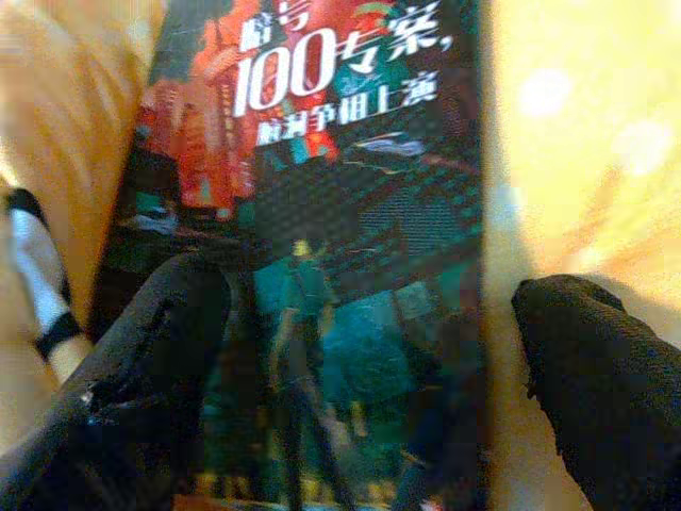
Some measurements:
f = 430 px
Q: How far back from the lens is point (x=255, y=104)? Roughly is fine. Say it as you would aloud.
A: One hundred forty-one millimetres
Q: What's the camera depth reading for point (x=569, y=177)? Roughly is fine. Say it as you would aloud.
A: One hundred one millimetres
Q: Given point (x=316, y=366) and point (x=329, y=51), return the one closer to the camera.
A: Point (x=316, y=366)
